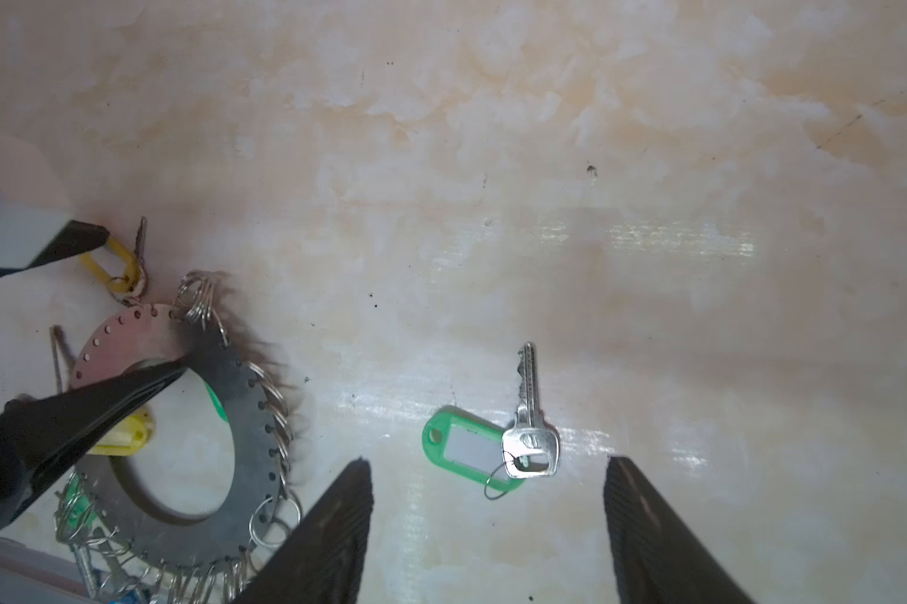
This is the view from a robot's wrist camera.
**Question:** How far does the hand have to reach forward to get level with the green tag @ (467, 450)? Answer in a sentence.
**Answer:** Along where the gripper points, the separation between its tips and the green tag @ (467, 450) is 6.1 cm.

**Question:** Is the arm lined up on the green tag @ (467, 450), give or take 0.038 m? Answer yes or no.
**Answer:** No

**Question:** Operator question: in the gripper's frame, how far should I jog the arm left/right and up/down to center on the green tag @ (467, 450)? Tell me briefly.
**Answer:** The gripper should go 0.7 cm left and 6.7 cm down.

